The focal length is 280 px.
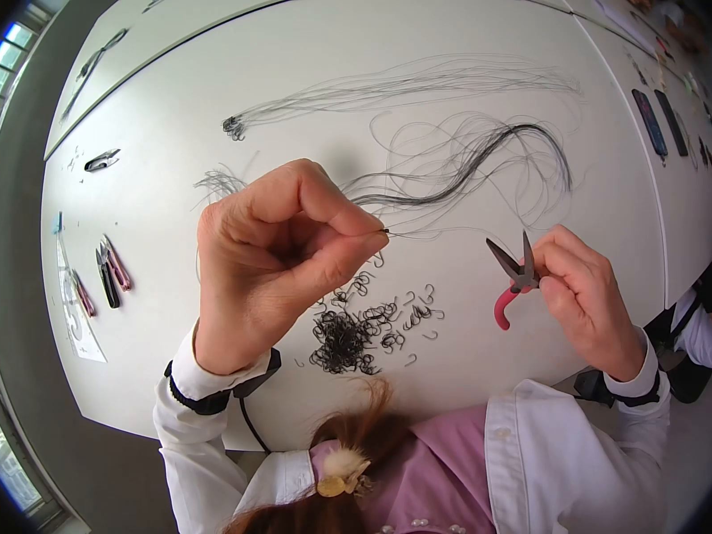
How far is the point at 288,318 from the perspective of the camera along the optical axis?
0.361ft

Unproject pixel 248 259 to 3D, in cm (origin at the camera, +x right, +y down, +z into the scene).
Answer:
(-4.3, -0.3, 10.3)

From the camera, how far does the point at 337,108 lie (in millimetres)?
253

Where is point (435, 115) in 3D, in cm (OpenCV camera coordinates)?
(8.4, -15.9, 24.8)

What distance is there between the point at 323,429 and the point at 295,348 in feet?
0.334

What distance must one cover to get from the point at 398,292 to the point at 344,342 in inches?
2.78

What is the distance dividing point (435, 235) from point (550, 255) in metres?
0.118

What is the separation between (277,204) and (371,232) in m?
0.039

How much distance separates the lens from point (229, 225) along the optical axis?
9.3 cm

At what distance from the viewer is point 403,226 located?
0.253 meters

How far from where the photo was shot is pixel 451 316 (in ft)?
0.838

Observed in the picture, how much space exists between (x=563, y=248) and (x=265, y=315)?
0.193 metres

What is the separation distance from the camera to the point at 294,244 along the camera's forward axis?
0.421 ft

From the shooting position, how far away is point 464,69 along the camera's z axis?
24.3 cm

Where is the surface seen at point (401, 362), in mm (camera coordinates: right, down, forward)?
(45, 95, 259)

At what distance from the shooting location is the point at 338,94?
0.251m

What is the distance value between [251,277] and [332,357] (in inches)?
6.86

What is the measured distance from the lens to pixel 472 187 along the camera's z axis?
0.821 ft
